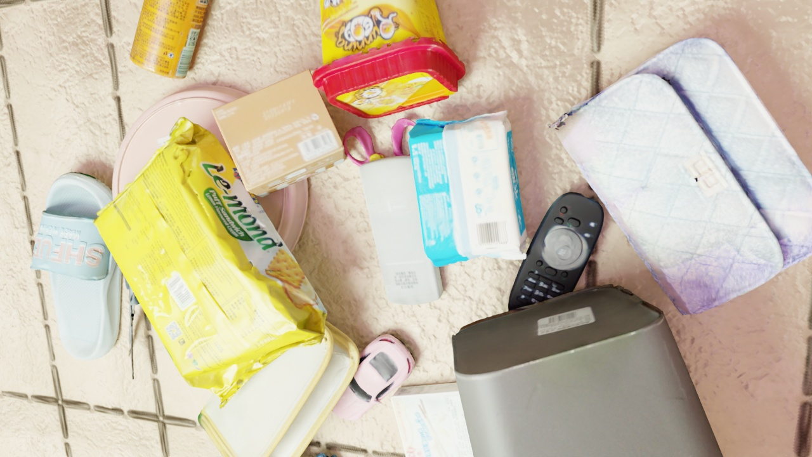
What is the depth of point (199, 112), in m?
0.611
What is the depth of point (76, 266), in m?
0.671
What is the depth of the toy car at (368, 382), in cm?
62.0
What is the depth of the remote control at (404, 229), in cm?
57.2
